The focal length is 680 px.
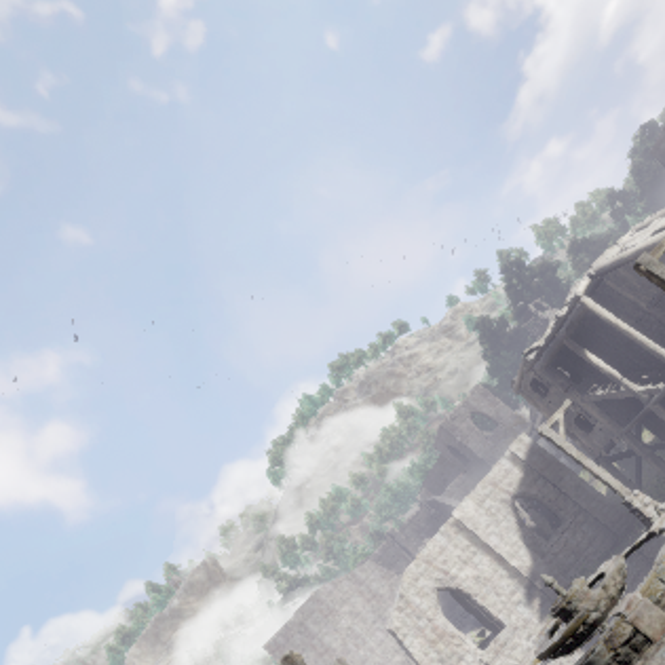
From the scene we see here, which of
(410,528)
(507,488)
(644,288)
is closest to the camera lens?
(644,288)

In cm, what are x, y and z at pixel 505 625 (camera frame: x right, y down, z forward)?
(915, 1546, 3301)

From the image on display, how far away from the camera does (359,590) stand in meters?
53.2

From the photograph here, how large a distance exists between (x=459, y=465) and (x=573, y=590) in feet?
175

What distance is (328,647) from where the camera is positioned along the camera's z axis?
5139 cm

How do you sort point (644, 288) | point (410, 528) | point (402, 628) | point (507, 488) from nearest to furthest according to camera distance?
point (644, 288)
point (402, 628)
point (507, 488)
point (410, 528)

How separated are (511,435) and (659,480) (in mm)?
30286

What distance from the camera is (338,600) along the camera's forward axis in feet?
174

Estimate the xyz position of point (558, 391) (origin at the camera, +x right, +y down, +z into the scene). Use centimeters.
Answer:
(1137, 316, 3297)

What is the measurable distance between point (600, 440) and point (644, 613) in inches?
846

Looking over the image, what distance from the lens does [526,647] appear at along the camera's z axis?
29858mm

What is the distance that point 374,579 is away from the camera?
5354 cm

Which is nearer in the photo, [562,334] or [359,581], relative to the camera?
[562,334]

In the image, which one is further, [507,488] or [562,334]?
[507,488]

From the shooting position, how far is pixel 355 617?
52248 mm

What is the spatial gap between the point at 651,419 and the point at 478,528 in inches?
414

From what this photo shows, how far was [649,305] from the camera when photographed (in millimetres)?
29702

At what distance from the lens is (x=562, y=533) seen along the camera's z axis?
34894 millimetres

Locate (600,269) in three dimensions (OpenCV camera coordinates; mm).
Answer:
(12381, -2638, 30972)

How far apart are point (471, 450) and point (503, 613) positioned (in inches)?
1156

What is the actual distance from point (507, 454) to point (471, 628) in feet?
44.7

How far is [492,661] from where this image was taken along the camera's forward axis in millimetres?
31404

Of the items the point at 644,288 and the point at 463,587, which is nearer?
the point at 644,288
